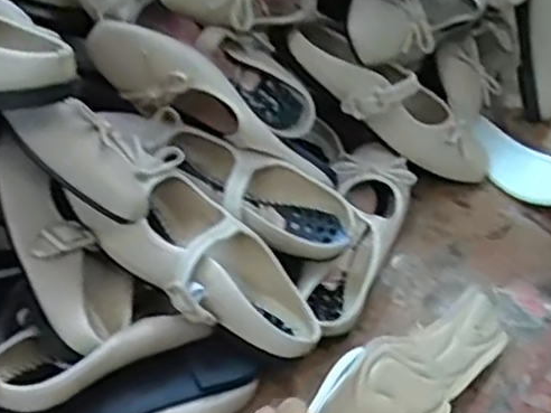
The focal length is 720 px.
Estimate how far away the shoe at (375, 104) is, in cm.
69.2
